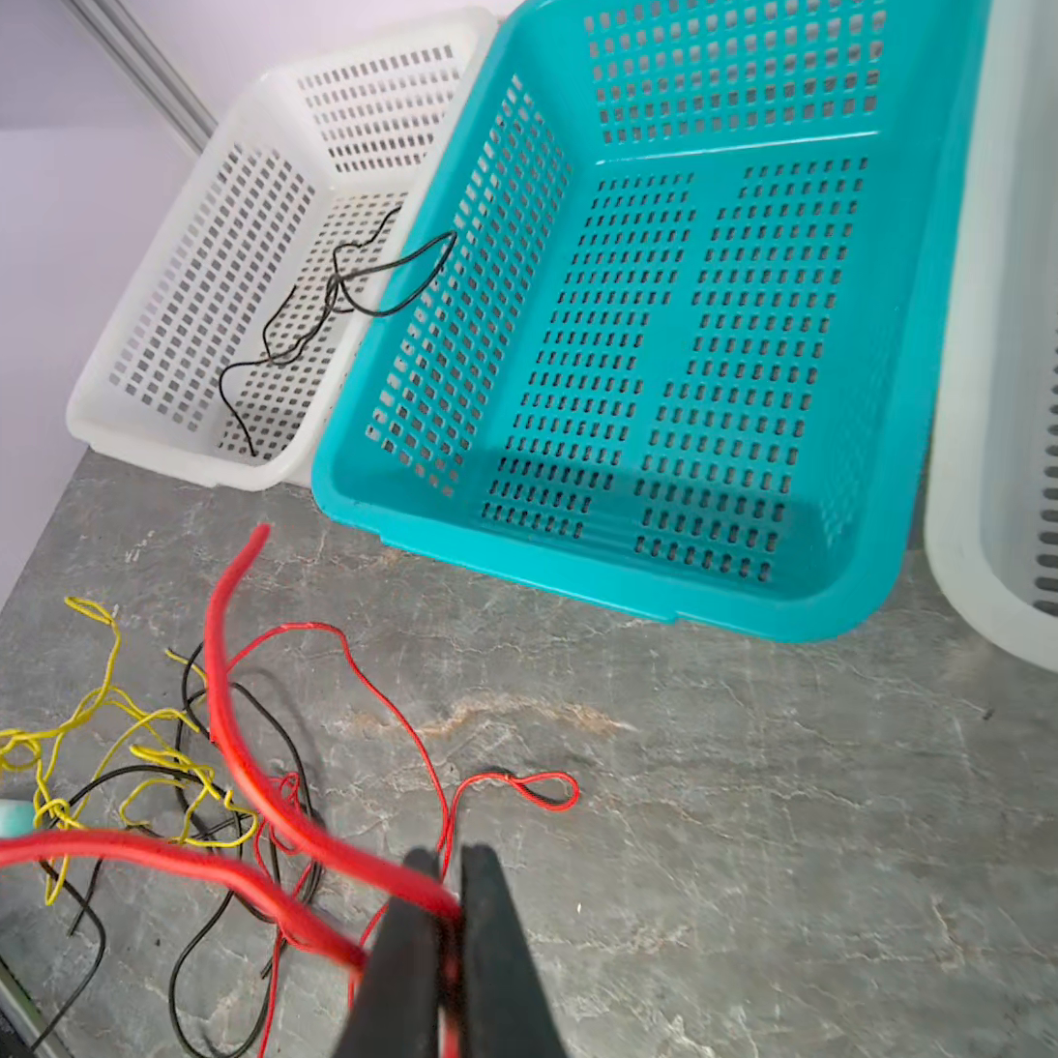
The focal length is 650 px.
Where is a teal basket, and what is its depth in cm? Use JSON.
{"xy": [631, 424], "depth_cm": 38.4}
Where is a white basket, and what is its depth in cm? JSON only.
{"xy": [329, 141], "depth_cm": 58.7}
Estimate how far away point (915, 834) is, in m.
0.262
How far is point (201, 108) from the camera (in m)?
0.743
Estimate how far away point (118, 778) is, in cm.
47.7
